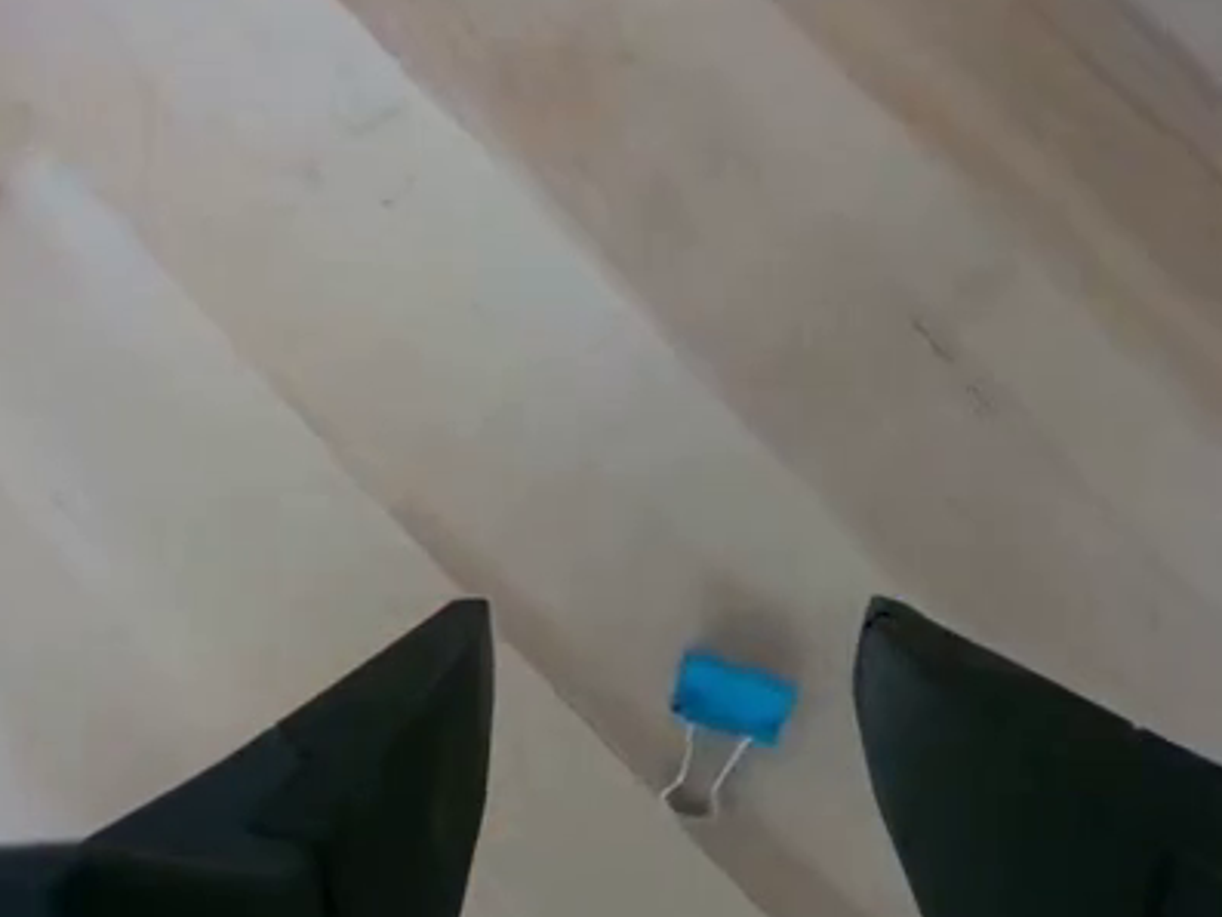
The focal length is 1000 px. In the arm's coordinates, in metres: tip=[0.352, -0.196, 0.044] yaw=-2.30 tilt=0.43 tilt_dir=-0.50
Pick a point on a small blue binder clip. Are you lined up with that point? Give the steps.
Small blue binder clip: at (731, 709)
Where the gripper would land: (680, 618)
Gap right in the picture ≈ 0.007 m
Gap up in the picture ≈ -0.011 m
Picture right, in the arm's axes = (cos(yaw), sin(yaw)) = (cos(-2.30), sin(-2.30)) = (-0.666, -0.746)
Picture up, in the arm's axes = (-sin(yaw), cos(yaw)) = (0.746, -0.666)
Move = gap right × picture right + gap up × picture up = 0.007 × (-0.666, -0.746) + (-0.011) × (0.746, -0.666) = (-0.013, 0.002) m
Goal = tip + move = (0.352, -0.196) + (-0.013, 0.002) = (0.339, -0.194) m
Length of the move = √((-0.013)² + 0.002²) = 0.013 m
Lined up (within 0.02 m)? 0.013 < 0.02, so yes
